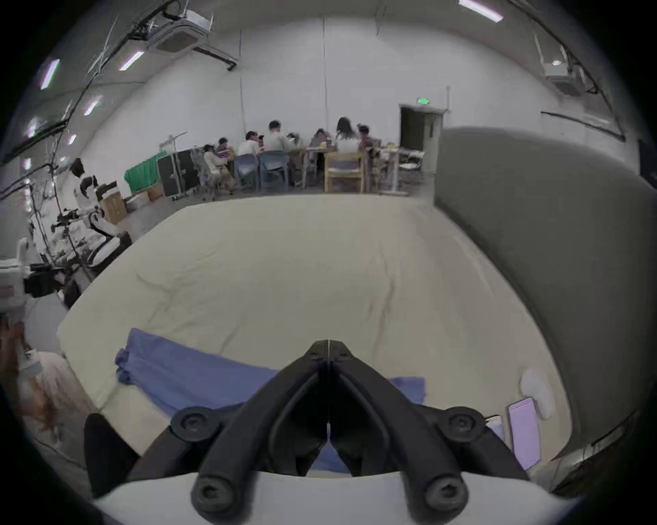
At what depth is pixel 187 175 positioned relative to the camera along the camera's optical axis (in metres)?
4.160

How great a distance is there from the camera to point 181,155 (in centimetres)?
370.4

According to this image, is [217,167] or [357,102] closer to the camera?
[217,167]

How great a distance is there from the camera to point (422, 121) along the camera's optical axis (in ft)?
15.786

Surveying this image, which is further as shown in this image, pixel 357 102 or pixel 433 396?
pixel 357 102

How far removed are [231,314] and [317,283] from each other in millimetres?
246

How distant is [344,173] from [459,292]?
255.2 cm

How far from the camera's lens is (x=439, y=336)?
370 mm

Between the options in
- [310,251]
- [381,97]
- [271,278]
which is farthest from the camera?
[381,97]

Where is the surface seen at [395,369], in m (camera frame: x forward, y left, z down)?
(0.324, -0.128, 0.203)

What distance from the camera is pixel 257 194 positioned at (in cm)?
341.9

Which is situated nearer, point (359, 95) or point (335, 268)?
point (335, 268)

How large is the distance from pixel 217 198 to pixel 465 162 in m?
4.256

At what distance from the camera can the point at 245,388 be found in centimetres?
29.4

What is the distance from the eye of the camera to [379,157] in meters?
3.376

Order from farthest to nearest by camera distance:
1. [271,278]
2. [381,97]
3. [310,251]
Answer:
[381,97] > [310,251] > [271,278]

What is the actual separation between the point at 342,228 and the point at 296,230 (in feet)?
0.655

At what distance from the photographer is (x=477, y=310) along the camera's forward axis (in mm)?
415

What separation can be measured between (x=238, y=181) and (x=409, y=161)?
3.911m

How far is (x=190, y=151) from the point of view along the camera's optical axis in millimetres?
3999

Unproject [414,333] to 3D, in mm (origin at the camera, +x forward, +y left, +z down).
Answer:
(387, -191, 156)

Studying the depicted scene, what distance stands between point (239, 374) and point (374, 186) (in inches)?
153.82

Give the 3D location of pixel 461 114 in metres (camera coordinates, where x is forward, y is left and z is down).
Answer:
(3.919, -4.121, -4.617)
